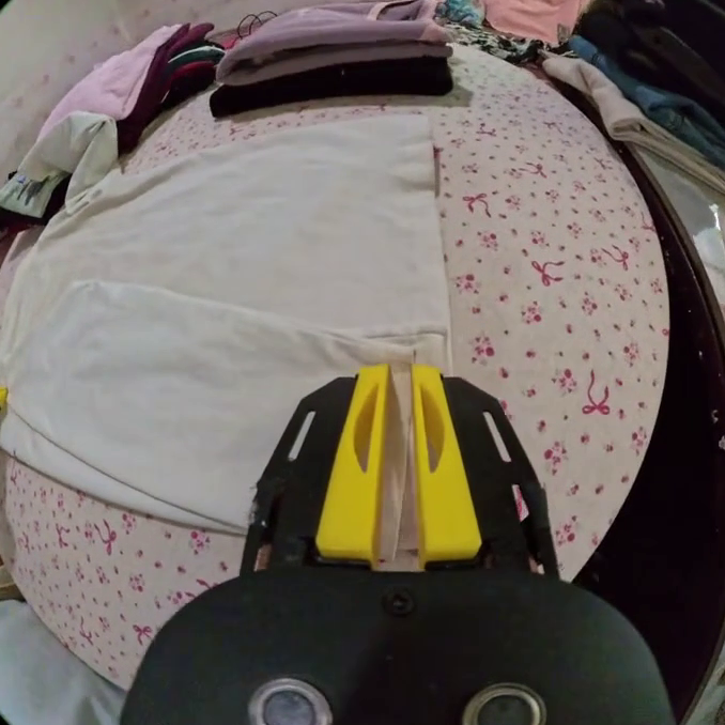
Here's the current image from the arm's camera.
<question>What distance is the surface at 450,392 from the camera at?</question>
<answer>99mm.</answer>
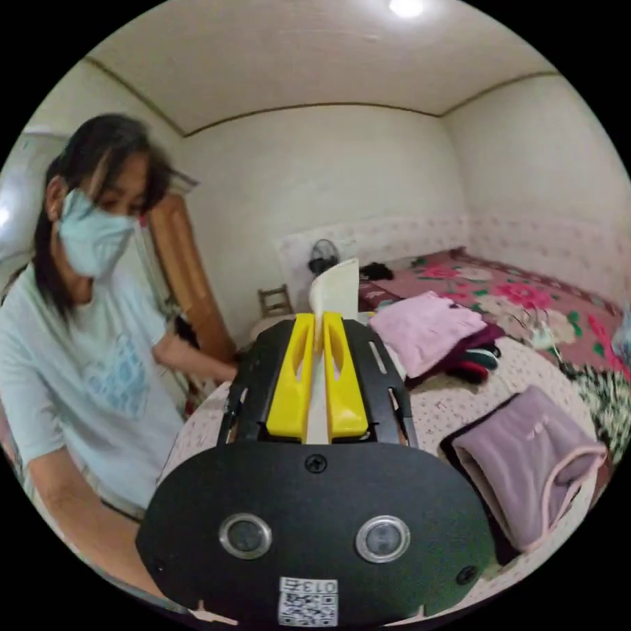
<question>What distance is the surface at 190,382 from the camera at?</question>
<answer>866mm.</answer>
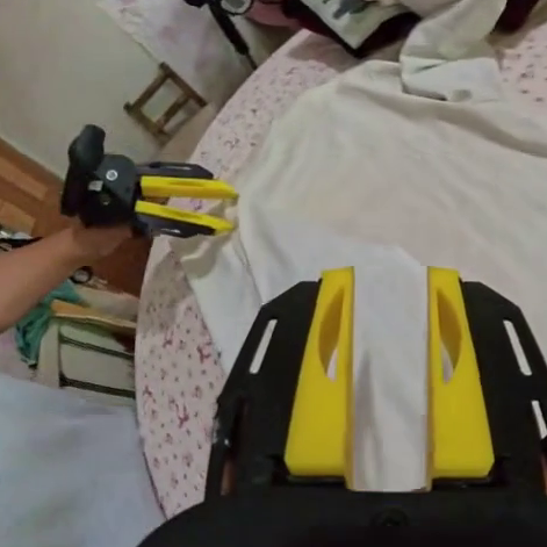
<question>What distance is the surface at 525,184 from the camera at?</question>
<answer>188mm.</answer>
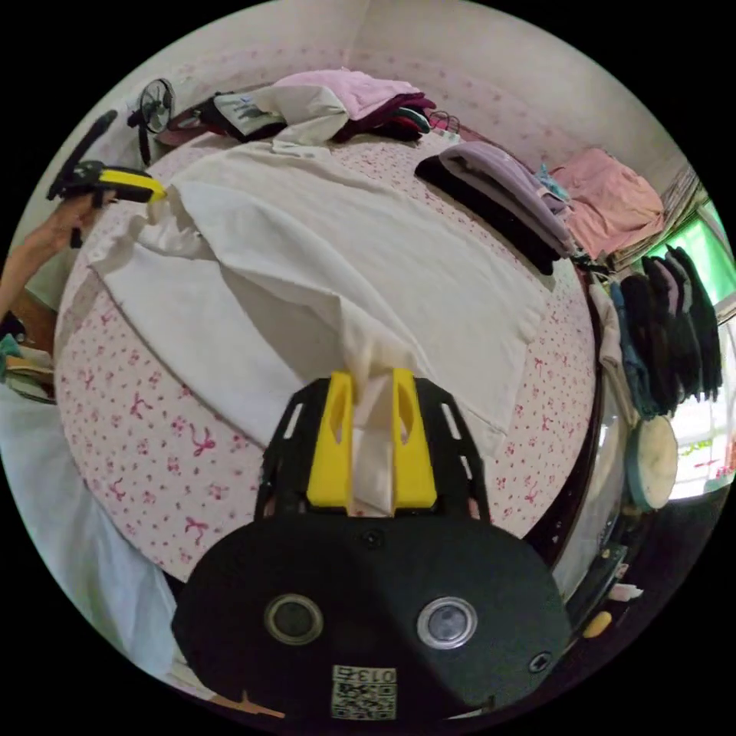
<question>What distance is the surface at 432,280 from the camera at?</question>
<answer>230mm.</answer>
